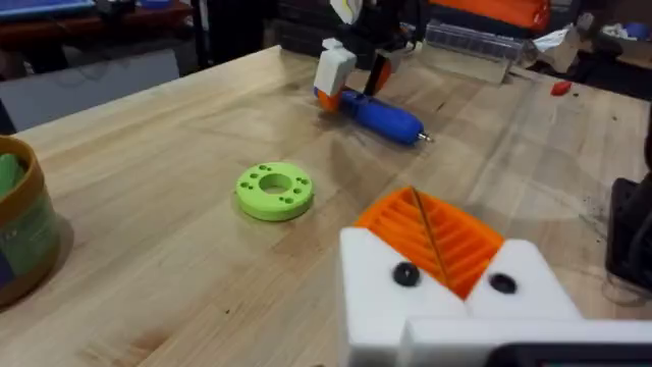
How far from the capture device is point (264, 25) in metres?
2.36

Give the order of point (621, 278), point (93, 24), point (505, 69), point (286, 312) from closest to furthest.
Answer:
point (286, 312) → point (621, 278) → point (505, 69) → point (93, 24)

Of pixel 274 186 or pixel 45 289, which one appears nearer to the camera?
pixel 45 289

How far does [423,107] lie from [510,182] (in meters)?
0.23

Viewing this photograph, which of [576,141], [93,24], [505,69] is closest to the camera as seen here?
[576,141]

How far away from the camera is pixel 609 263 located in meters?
0.39

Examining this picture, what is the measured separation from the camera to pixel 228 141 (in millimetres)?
532

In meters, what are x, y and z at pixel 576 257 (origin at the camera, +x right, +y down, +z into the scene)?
(0.274, 0.076, 0.402)

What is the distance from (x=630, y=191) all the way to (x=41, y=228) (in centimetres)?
65.9

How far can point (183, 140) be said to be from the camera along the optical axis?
1.725 feet

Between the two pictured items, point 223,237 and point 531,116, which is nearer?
point 223,237

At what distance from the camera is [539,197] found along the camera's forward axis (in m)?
0.48

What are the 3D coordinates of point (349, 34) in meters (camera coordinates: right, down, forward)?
(0.037, -0.211, 0.512)

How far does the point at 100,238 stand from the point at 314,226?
217mm

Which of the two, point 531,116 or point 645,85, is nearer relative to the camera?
point 531,116

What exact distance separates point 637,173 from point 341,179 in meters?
0.44

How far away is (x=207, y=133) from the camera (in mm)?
545

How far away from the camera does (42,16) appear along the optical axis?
3.864ft

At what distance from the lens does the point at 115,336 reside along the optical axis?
0.29 m

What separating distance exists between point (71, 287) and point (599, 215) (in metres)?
0.58

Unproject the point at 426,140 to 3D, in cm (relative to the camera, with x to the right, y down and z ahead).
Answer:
(15.8, -7.2, 56.6)

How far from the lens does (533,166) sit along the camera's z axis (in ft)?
1.77

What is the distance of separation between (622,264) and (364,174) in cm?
29.4
